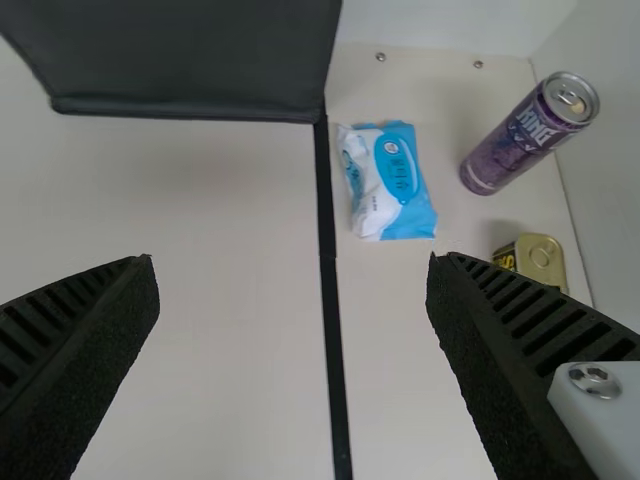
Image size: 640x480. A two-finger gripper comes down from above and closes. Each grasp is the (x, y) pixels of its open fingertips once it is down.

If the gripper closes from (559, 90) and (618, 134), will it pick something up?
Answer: No

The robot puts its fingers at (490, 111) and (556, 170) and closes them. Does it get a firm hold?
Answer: No

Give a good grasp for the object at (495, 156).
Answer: [[517, 89], [579, 147]]

